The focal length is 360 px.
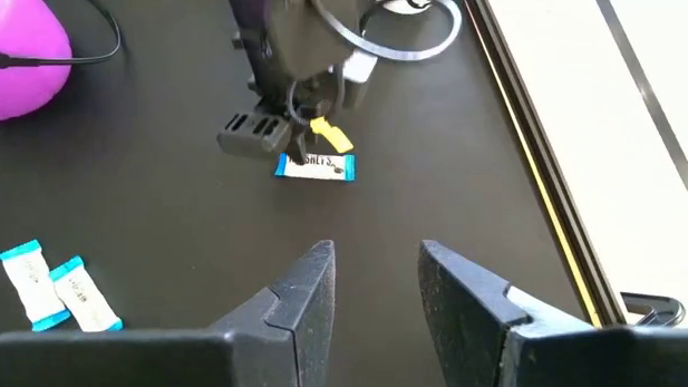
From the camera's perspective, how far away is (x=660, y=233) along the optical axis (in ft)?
4.88

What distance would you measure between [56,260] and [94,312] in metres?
0.07

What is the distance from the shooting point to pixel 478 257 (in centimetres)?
46.0

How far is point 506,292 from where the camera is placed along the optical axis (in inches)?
2.77

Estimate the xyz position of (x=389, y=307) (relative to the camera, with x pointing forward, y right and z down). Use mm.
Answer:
(431, 55, 136)

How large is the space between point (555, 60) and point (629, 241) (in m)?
0.83

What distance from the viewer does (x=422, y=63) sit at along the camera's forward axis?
501mm

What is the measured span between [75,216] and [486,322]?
1.551 ft

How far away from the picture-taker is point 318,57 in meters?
0.24

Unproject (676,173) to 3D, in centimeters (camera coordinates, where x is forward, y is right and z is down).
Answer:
(155.1, 145.5, -8.8)

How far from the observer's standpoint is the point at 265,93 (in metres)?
0.32

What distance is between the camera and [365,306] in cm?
42.8

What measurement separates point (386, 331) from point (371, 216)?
137 mm

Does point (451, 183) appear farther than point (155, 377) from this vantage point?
Yes

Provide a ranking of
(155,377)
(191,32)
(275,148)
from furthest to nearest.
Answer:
(191,32) > (275,148) > (155,377)

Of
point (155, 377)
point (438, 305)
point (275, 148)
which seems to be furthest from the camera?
point (275, 148)

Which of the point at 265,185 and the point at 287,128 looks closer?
the point at 287,128

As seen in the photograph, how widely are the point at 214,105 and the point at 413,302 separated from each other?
0.34 metres

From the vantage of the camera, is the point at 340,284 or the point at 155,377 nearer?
the point at 155,377

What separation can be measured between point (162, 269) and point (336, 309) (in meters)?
0.20

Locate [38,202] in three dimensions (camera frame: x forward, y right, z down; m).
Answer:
(0.404, -0.342, 0.010)

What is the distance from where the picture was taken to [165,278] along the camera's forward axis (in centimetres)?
40.5

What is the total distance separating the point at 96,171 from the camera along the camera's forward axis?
0.42m
